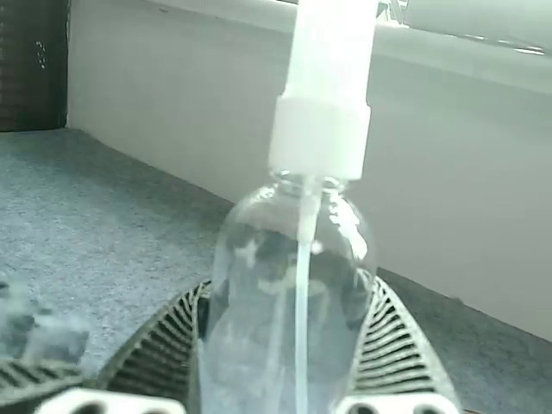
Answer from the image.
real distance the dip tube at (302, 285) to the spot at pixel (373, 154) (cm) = 39.2
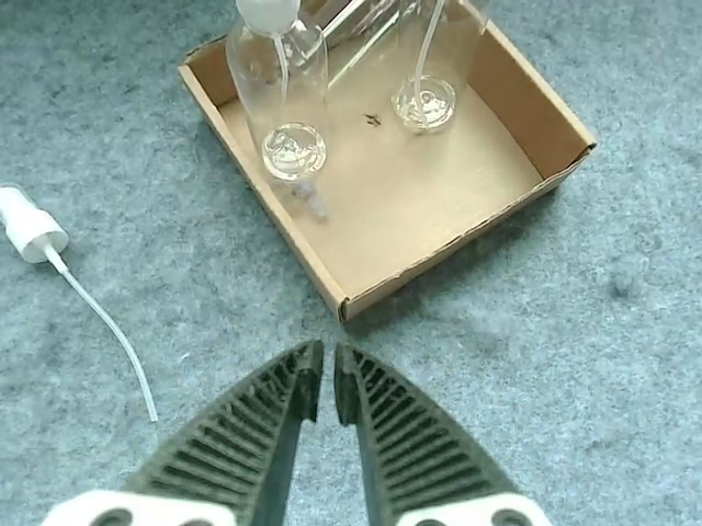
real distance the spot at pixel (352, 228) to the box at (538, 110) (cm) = 11.5
